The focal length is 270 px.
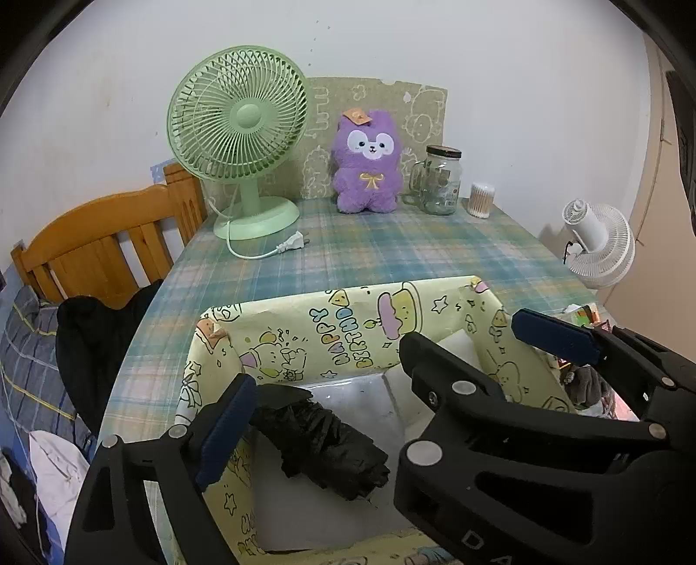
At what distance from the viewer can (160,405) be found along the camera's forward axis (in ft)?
0.639

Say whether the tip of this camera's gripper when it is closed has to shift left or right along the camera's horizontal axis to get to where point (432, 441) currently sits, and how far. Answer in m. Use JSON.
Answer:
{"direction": "right", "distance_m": 0.019}

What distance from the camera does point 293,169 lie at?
0.524 meters

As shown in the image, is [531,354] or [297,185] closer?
[531,354]

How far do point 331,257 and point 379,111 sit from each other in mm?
349

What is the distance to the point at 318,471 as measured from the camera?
139mm

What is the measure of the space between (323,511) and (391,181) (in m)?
0.513

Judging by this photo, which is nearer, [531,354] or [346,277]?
[531,354]

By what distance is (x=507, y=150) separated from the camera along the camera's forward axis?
530mm

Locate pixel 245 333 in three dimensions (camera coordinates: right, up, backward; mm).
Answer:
(-69, -19, -164)

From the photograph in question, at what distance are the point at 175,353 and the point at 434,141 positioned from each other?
638 mm

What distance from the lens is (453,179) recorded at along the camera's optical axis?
0.467 metres

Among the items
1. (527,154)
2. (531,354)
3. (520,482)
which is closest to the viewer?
(520,482)

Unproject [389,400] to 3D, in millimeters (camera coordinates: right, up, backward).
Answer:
(31, -77, -204)

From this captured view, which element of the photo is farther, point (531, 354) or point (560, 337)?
point (531, 354)

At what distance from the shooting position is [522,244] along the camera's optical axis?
0.440m

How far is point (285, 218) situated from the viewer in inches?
18.22

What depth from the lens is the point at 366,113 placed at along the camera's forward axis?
1.496ft

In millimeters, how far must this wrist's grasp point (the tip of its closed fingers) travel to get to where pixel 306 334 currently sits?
54

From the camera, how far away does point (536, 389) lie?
123 mm

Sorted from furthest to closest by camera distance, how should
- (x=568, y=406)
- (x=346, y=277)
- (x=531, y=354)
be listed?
1. (x=346, y=277)
2. (x=531, y=354)
3. (x=568, y=406)

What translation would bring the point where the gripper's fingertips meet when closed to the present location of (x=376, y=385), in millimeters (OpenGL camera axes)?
(22, -32, -82)

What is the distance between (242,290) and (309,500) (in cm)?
25.9

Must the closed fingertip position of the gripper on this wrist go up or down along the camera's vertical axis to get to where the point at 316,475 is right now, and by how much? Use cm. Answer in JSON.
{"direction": "down", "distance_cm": 7.1}

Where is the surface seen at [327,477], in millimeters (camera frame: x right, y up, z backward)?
(-14, -104, -136)

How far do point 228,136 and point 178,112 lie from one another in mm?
85

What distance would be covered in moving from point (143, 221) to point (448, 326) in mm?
677
